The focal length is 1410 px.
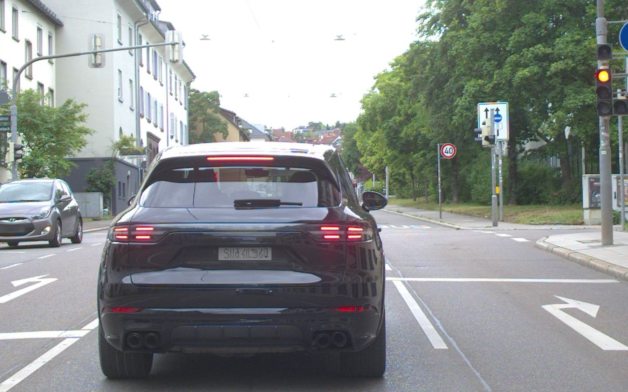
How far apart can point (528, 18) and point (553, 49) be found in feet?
11.5

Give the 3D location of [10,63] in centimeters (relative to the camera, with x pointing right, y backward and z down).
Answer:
(-1288, -5991, -556)

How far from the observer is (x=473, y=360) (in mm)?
11010

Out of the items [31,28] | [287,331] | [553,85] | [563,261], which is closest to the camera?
[287,331]

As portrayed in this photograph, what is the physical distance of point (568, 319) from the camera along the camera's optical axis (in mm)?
14022

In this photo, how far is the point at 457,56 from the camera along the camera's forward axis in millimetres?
58456

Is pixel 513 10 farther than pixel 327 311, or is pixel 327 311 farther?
pixel 513 10

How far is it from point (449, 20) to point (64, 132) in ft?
53.8

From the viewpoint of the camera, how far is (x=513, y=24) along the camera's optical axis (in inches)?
1903

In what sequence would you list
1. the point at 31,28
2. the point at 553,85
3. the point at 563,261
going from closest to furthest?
the point at 563,261 → the point at 553,85 → the point at 31,28

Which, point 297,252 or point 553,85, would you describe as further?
point 553,85

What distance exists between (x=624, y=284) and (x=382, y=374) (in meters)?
9.58

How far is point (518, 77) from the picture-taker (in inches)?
1838

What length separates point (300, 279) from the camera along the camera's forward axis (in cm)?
904

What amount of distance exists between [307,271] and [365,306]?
439 mm

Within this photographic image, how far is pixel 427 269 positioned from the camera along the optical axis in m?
20.9

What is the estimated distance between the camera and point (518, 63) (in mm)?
51256

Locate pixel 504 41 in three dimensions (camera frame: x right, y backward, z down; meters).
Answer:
(6.53, -48.19, -5.27)

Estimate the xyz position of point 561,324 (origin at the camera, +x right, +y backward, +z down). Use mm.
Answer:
(2392, -13613, 1236)

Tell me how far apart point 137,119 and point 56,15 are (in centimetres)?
915

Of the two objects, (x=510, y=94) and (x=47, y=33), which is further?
(x=47, y=33)

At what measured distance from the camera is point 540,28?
47.5m

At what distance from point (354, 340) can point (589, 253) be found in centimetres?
1452
